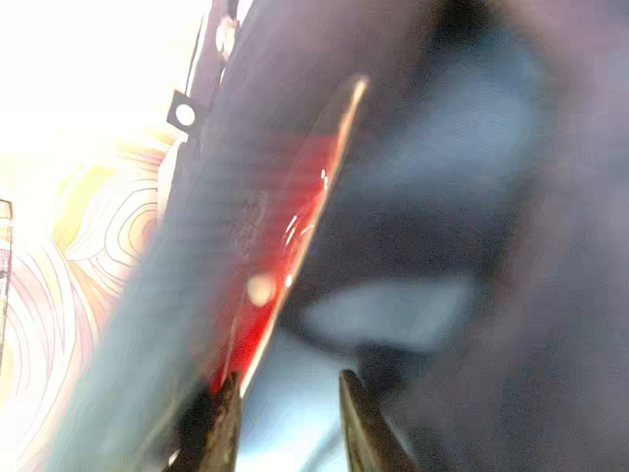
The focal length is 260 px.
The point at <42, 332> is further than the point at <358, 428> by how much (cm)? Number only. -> 44.4
